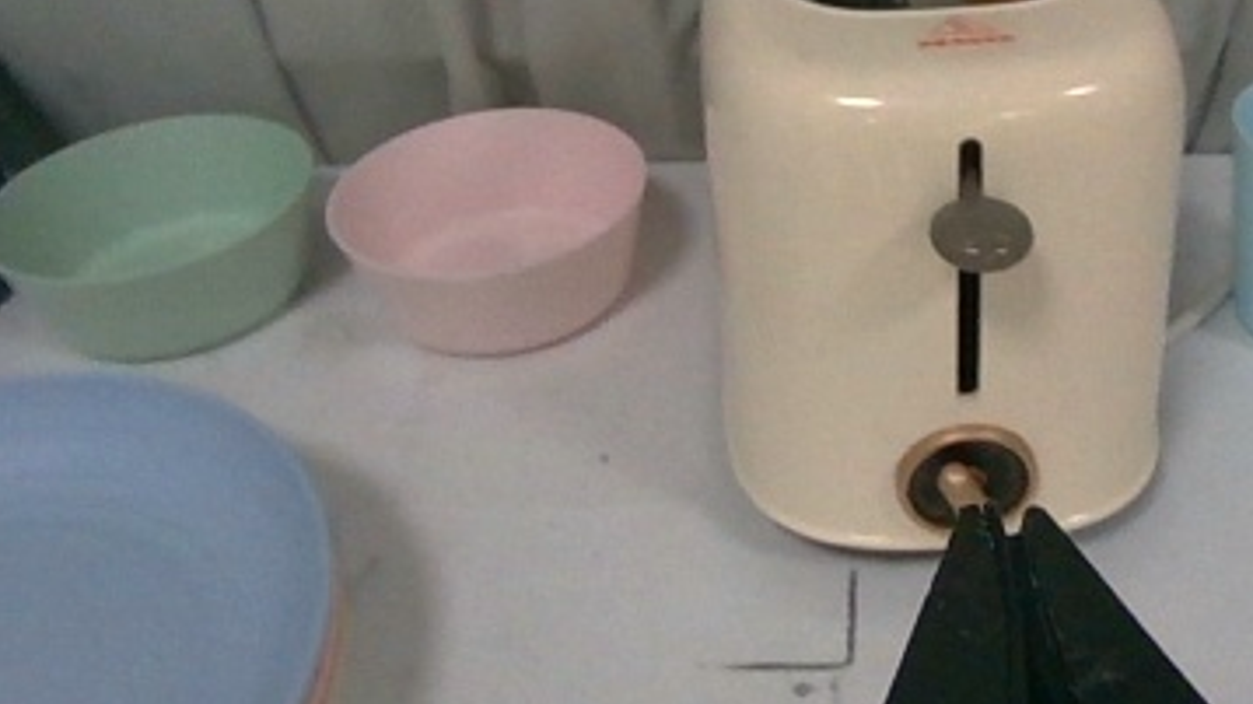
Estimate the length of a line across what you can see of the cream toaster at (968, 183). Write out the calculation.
True size ≈ 12.2 cm
Edges: (712, 183), (1174, 183)
Apparent size = 1174 - 712 = 462 px
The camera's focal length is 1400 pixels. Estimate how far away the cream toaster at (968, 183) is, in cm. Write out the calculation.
Depth = focal length × true size / apparent size = 1400 × 12.2 / 462 = 37.0 cm
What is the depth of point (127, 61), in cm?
57.2
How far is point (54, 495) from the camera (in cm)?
43.4
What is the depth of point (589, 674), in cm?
38.5
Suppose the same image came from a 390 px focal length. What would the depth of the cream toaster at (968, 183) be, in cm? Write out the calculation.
Depth = focal length × true size / apparent size = 390 × 12.2 / 462 = 10.3 cm
